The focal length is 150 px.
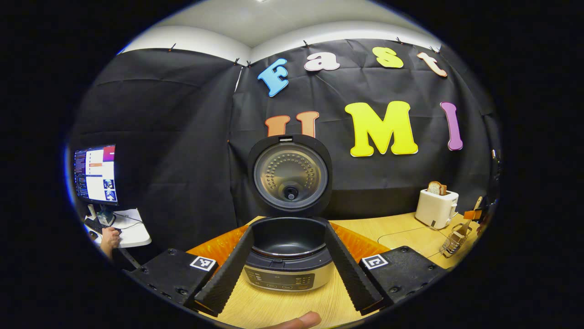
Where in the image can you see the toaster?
[435, 207]

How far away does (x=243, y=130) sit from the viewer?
81.9 centimetres

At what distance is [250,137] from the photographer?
2.624 ft

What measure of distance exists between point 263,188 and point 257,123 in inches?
22.62

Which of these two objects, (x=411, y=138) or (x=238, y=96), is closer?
(x=411, y=138)

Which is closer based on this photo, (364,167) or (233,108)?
(364,167)

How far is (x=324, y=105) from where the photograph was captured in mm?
658

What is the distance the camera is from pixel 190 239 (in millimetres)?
608

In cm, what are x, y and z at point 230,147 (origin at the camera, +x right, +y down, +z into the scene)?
(-38.3, -13.4, 84.0)

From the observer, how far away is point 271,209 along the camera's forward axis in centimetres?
37.6

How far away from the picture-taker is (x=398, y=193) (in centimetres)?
51.8

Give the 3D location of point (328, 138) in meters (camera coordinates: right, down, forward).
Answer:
(0.173, -0.146, 0.648)

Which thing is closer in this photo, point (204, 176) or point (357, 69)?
point (357, 69)

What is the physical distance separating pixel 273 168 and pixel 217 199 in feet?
1.997

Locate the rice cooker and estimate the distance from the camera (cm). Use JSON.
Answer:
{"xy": [286, 270], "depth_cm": 16.6}

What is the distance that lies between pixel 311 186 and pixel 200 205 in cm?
69.6

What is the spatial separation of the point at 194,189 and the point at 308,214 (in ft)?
2.210

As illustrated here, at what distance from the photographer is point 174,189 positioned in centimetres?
59.3

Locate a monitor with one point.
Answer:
[96,176]

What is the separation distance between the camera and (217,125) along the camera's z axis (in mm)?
794
